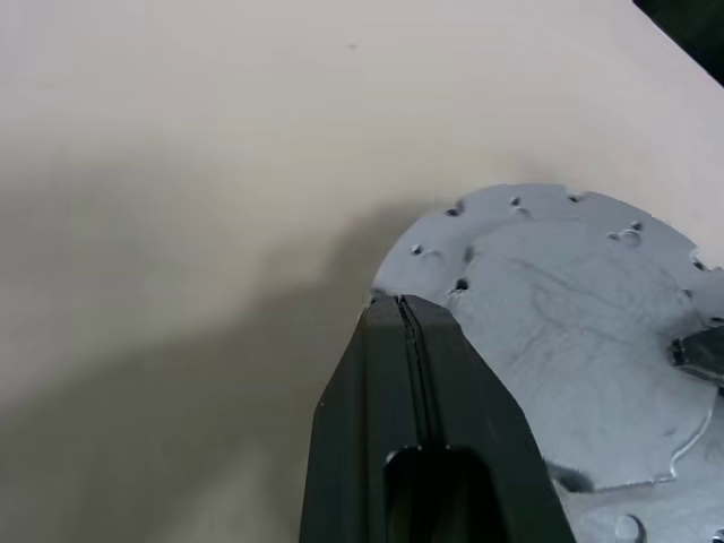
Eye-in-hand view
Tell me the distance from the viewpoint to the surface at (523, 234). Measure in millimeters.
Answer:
roughly 112mm
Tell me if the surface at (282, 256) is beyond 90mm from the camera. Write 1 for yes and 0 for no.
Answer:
1
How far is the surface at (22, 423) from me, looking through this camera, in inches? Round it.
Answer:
roughly 3in
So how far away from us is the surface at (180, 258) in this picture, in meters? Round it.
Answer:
roughly 0.12m
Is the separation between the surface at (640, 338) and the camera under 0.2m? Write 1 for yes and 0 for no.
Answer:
1
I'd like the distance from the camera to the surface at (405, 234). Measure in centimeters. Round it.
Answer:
roughly 12cm
